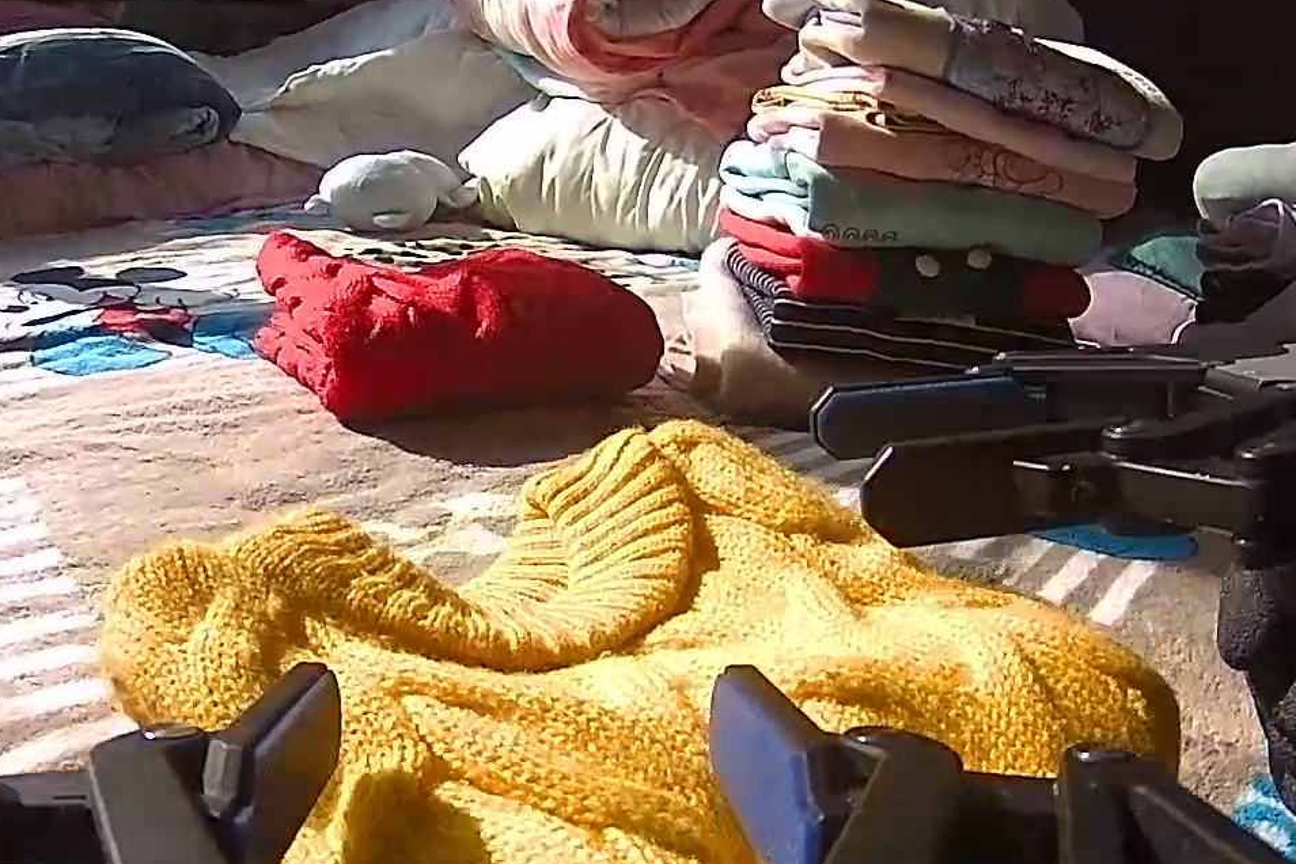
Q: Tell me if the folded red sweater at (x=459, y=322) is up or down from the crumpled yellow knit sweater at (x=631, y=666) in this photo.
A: up
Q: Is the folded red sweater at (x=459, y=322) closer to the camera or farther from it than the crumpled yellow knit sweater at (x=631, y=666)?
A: farther
